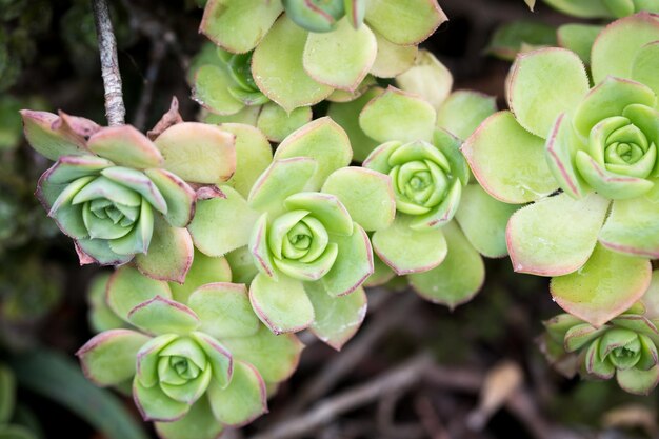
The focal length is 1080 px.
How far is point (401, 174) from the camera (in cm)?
46.6
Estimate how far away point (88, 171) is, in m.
0.419
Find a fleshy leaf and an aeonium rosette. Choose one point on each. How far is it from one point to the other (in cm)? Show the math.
Fleshy leaf: pixel (602, 286), depth ~ 45.2 cm
Aeonium rosette: pixel (301, 232), depth ~ 44.9 cm
Gap in the image plane ~ 12.8 cm
Depth gap = 45.2 - 44.9 = 0.3 cm
Distance = sqrt(gap in the image plane**2 + depth gap**2) = sqrt(12.8**2 + 0.3**2) = 12.8 cm
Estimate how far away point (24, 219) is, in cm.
58.6
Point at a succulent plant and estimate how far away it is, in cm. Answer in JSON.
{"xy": [426, 181], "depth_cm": 46.6}
